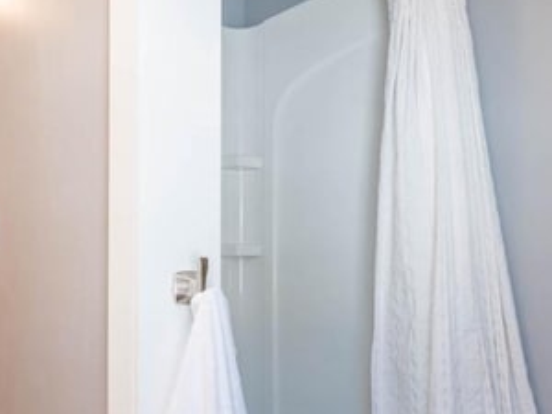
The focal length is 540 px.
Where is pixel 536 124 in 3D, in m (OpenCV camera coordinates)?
(0.65, -0.21, 1.54)

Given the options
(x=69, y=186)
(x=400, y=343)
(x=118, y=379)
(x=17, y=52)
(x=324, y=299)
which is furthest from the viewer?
(x=324, y=299)

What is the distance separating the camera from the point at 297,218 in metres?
2.02

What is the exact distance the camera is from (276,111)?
2107 mm

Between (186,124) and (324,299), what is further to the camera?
(324,299)

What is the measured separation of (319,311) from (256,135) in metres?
0.73

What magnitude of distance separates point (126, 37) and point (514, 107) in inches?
44.4

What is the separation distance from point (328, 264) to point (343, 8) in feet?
2.82

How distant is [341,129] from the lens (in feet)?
6.31

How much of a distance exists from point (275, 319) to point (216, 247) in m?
1.19

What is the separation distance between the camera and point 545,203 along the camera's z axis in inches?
59.9

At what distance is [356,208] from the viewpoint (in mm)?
1876

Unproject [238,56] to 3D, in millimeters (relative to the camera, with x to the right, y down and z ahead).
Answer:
(-164, -591, 2180)

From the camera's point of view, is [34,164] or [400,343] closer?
[34,164]

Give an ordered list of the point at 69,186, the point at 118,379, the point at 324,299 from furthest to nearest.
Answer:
the point at 324,299 → the point at 69,186 → the point at 118,379

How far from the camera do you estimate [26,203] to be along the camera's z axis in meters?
1.15

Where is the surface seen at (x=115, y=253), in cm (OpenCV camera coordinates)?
(-26, 7, 84)

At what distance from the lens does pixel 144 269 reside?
809 millimetres

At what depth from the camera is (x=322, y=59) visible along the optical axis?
6.46 feet

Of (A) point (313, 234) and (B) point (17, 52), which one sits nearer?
(B) point (17, 52)

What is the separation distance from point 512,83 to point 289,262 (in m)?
0.90

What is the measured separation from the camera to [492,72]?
162 centimetres

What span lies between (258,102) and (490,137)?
2.90ft
